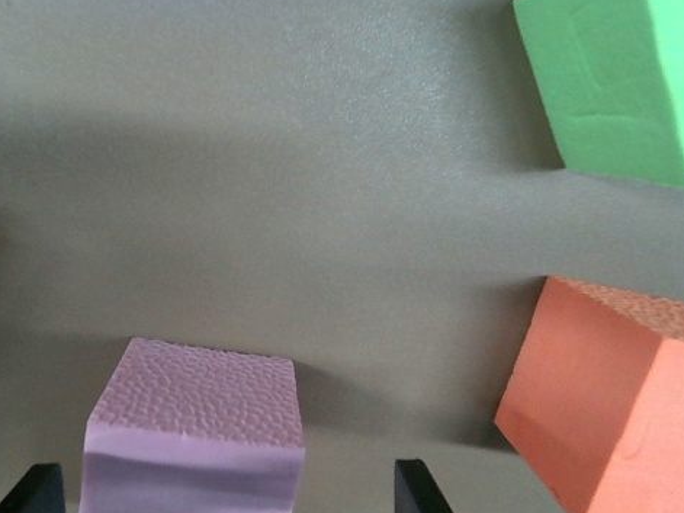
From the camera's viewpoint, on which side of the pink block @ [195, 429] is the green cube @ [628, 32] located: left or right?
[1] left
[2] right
[2]

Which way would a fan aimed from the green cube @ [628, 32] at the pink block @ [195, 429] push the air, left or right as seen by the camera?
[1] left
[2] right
[1]

